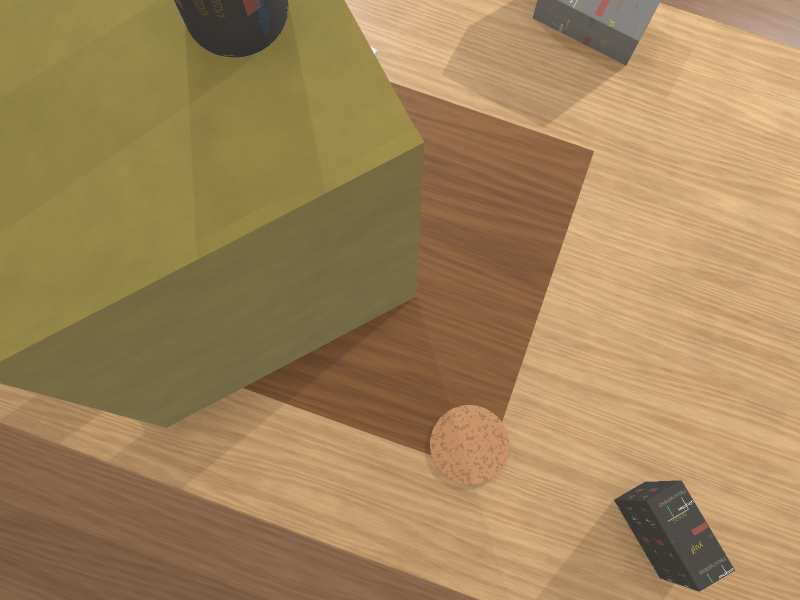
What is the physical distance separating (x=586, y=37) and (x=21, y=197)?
790 mm

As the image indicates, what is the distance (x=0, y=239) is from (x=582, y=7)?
0.769 m

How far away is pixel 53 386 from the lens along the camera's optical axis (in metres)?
0.853

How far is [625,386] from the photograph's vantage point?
131.0 cm

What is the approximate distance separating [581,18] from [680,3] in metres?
1.035

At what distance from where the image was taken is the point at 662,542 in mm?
1149

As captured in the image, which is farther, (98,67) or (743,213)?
(743,213)

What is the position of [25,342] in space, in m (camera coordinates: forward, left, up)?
(0.723, 0.225, -0.026)

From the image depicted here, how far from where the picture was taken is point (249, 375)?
1.255 m

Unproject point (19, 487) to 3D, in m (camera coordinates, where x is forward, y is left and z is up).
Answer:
(2.124, 0.672, -0.331)

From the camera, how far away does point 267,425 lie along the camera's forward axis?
1305 mm

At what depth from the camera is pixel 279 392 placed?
4.299 feet

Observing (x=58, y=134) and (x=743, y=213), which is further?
(x=743, y=213)

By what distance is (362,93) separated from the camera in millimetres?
747

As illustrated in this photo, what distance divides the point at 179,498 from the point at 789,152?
1.241 metres

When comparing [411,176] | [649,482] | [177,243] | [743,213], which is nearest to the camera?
[177,243]

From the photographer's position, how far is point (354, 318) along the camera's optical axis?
4.109 ft

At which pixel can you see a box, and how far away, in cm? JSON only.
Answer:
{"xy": [674, 534], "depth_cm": 111.1}
